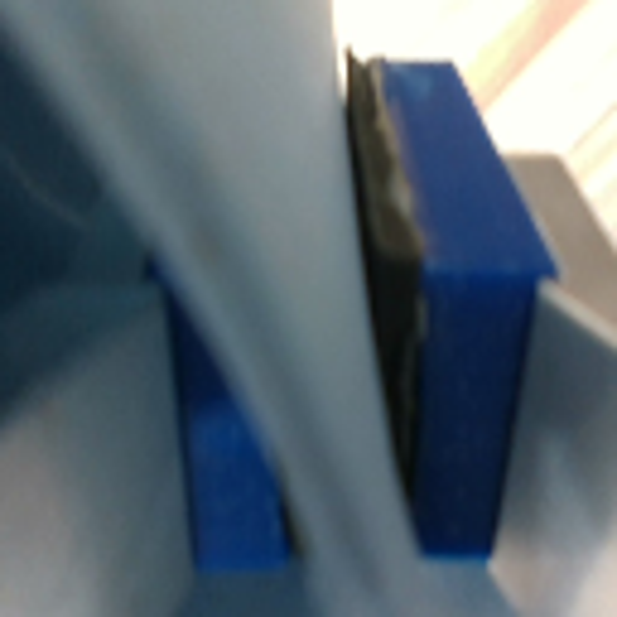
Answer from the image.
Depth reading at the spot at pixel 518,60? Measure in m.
0.482 m.

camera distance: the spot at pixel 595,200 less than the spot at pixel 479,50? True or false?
False.

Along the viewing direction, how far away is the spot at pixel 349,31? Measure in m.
0.439 m.

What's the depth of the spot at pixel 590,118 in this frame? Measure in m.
0.516 m.

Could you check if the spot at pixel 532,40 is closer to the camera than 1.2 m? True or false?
True.

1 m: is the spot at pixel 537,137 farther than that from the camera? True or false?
False.

